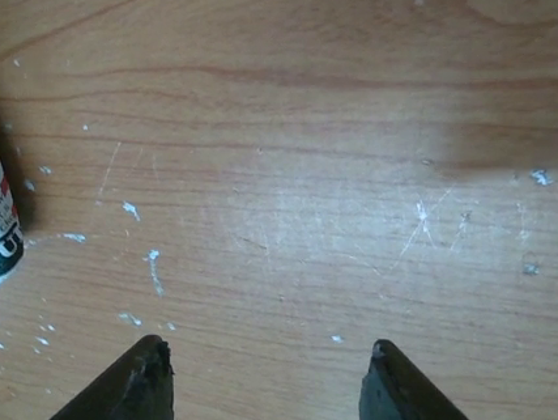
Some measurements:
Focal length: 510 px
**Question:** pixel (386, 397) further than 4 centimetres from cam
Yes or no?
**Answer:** yes

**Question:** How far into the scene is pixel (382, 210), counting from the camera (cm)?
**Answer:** 12.4 centimetres, roughly.

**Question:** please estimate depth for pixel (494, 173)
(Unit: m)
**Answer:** It's about 0.108 metres away.

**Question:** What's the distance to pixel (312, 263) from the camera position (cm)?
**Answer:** 14.2 centimetres.

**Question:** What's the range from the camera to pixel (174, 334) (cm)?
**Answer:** Its depth is about 18.7 centimetres.

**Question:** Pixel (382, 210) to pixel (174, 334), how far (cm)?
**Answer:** That's roughly 10.0 centimetres.

